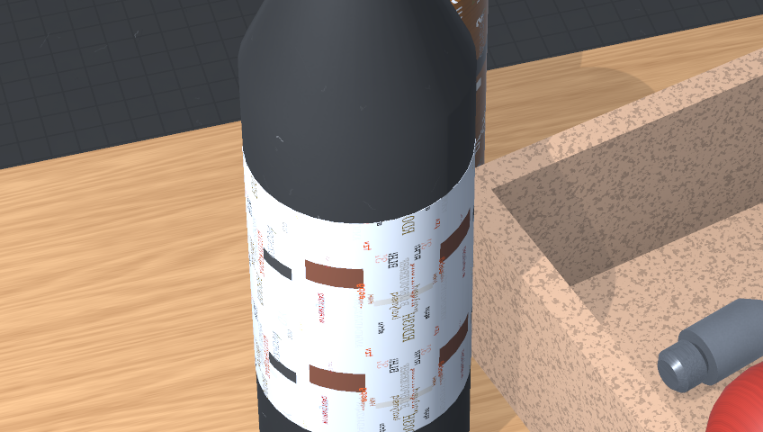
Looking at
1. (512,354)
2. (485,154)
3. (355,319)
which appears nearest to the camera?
(355,319)

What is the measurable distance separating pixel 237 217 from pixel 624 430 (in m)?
0.218

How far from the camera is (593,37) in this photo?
2.600m

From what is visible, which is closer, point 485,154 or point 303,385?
point 303,385

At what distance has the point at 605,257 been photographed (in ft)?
3.823

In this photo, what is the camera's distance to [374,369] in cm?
104.1

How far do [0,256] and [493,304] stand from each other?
200 mm

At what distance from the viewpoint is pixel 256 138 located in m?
0.985

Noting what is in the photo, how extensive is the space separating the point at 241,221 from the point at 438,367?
16.3cm

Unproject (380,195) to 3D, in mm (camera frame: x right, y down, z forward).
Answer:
(0, -6, 980)

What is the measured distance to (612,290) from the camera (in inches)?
45.85

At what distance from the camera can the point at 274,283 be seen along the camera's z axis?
102.8cm

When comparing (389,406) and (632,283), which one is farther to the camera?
(632,283)

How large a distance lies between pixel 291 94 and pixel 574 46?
1.645 metres

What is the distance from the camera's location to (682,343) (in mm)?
1122

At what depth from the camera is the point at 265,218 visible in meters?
1.008

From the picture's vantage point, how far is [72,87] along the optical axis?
2.565 meters

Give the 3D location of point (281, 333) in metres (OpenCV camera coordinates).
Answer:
(-0.034, 0.039, 1.045)

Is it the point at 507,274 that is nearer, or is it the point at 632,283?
the point at 507,274

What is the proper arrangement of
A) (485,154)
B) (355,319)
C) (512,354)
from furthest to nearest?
(485,154) → (512,354) → (355,319)

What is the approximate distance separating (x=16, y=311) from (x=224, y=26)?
146.2cm

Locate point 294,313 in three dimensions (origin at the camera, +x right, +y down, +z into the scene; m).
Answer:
(-0.029, 0.032, 1.031)

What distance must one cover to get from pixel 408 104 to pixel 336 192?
0.039m
